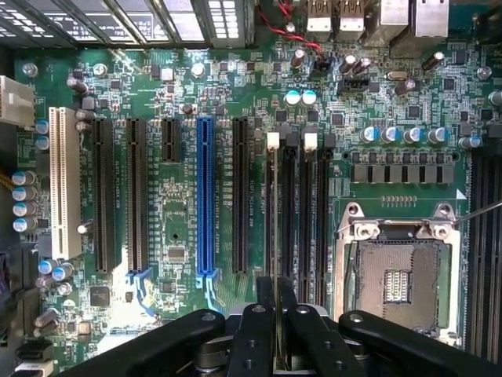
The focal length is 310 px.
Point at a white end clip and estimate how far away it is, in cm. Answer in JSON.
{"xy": [272, 141], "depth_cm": 16.7}
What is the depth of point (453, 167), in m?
0.185
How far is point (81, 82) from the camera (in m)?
0.181
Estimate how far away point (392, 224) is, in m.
0.183
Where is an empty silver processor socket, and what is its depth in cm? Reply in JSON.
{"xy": [400, 275], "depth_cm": 18.7}
